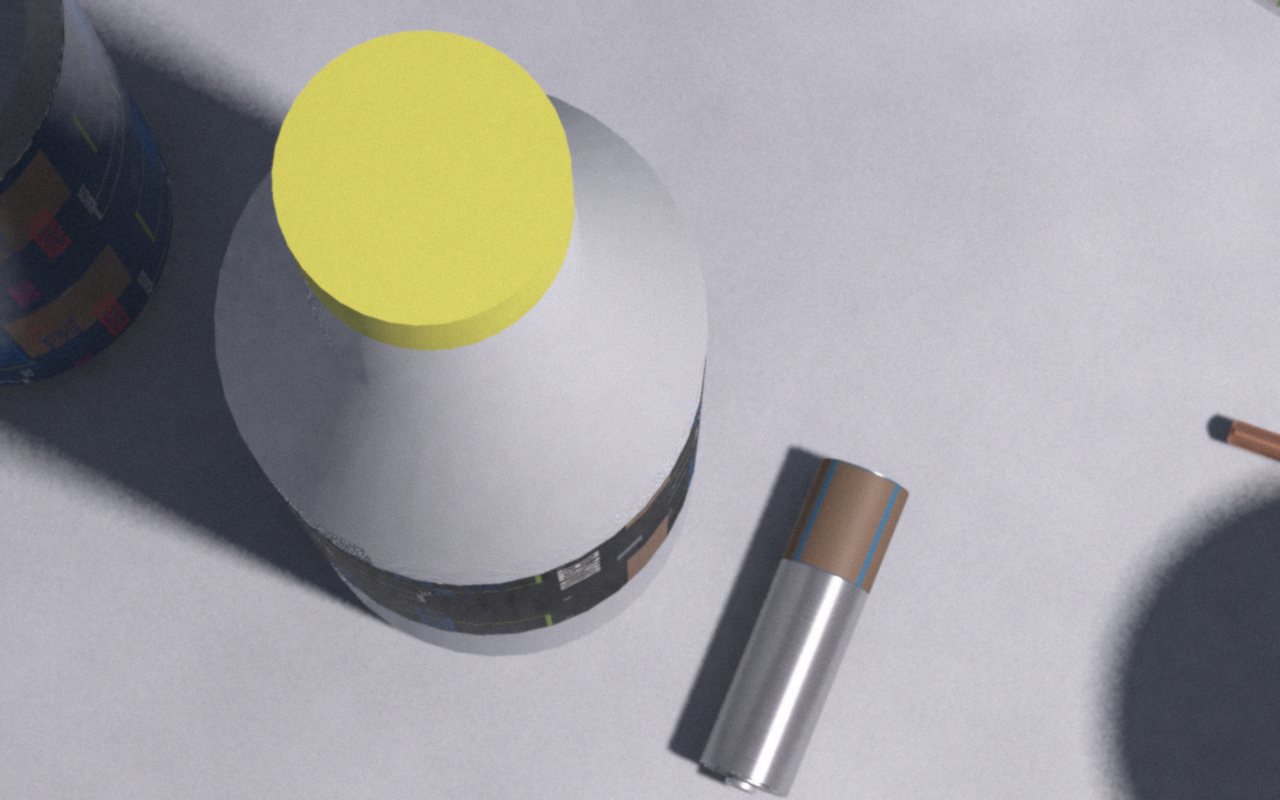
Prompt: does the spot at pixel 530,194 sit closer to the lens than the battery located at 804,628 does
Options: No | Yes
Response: Yes

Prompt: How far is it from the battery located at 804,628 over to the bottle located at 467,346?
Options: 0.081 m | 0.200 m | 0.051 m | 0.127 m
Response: 0.200 m

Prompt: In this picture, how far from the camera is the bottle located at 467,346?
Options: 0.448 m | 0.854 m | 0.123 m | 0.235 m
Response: 0.448 m

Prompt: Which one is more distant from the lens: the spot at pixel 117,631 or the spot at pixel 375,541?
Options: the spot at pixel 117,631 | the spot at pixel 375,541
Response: the spot at pixel 117,631

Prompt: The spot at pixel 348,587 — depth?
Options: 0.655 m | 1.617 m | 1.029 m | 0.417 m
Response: 0.655 m

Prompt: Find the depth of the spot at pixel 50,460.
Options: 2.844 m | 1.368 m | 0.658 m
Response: 0.658 m

